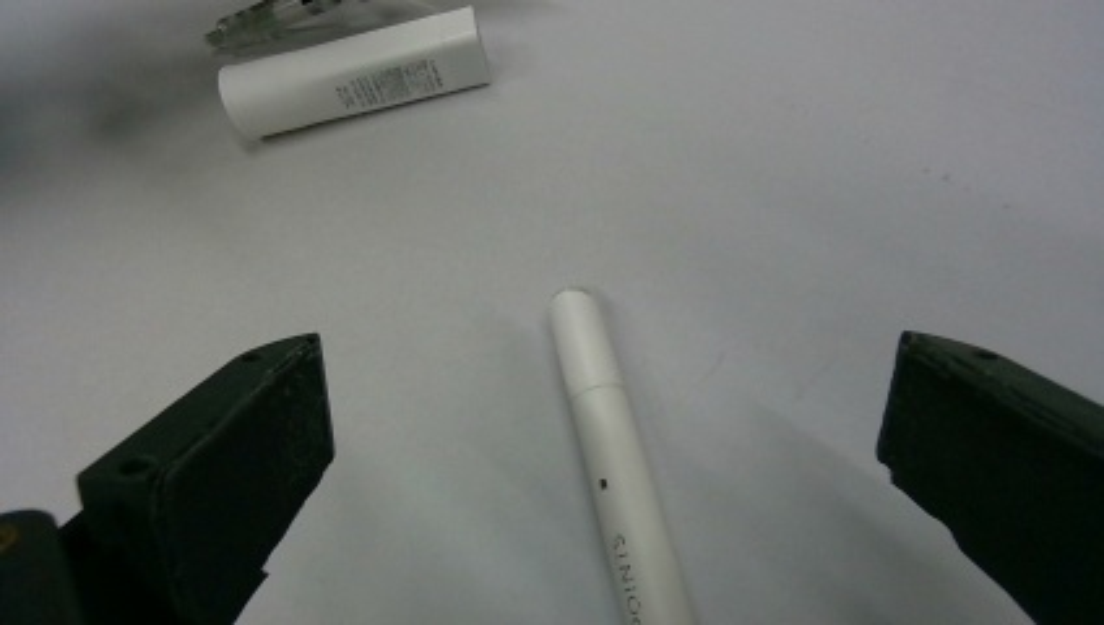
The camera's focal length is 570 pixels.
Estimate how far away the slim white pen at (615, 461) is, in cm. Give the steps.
Real size ≈ 1.3 cm
Endpoints: (583, 471), (643, 453)
Apparent size = √((643 − 583)² + (471 − 453)²) = 63 px
Depth = focal length × real size / apparent size = 570 × 1.3 / 63 = 11.8 cm
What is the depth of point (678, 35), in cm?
19.5
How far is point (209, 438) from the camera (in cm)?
6.1
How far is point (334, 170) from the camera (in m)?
0.189
